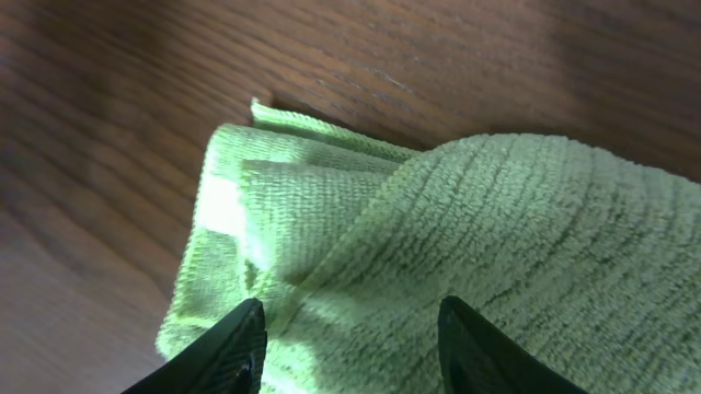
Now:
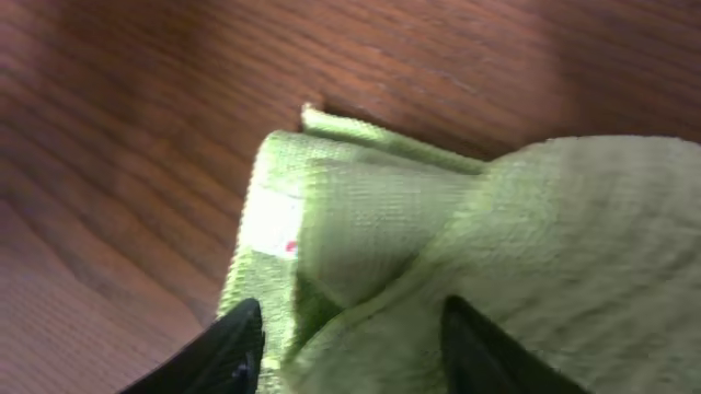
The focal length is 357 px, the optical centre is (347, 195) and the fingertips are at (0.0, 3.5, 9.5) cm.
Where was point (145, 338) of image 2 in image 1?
[116, 310]
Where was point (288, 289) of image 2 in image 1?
[238, 264]
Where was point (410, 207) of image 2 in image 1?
[328, 205]
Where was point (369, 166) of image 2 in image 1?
[292, 169]
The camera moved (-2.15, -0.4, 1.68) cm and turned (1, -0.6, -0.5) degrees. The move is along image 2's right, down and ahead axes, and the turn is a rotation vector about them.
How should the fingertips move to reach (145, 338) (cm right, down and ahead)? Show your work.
Same point in image 1: (116, 310)
Lens distortion: small
With the camera's turn undone = (116, 310) rotated by (-1, 0.6, 0.5) degrees = (119, 314)
Parallax in x = 119 − 145 = -26 px
Pixels from centre = 119 − 347 = -228 px
Depth = (focal length × move right − pixels from centre × move ahead) ÷ parallax = (357 × (-2.15) − (-228) × 1.68) ÷ (-26) = (-767.55 − (-383.04)) ÷ (-26) = -384.51 ÷ (-26) = 14.8 cm
Right of the camera = (x − centre x) × depth ÷ focal length = (145 − 347) × 14.8 ÷ 357 = -8.4 cm
Down from the camera = (y − centre y) × depth ÷ focal length = (338 − 195) × 14.8 ÷ 357 = 5.9 cm
Offset = (right, down, depth) − fingertips = (-8.4, 5.9, 14.8) − (0.0, 3.5, 9.5) = (-8.4, 2.4, 5.3) cm
Between the fingers? no
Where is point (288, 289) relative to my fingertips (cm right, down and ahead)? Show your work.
Same point in image 1: (238, 264)
Lens distortion: small
With the camera's turn undone = (238, 264) rotated by (-1, 0.6, 0.5) degrees = (241, 269)
Parallax in x = 241 − 288 = -47 px
Pixels from centre = 241 − 347 = -106 px
Depth = (focal length × move right − pixels from centre × move ahead) ÷ parallax = (357 × (-2.15) − (-106) × 1.68) ÷ (-47) = (-767.55 − (-178.08)) ÷ (-47) = -589.47 ÷ (-47) = 12.5 cm
Right of the camera = (x − centre x) × depth ÷ focal length = (288 − 347) × 12.5 ÷ 357 = -2.1 cm
Down from the camera = (y − centre y) × depth ÷ focal length = (289 − 195) × 12.5 ÷ 357 = 3.3 cm
Offset = (right, down, depth) − fingertips = (-2.1, 3.3, 12.5) − (0.0, 3.5, 9.5) = (-2.1, -0.2, 3.0) cm
Between the fingers? no
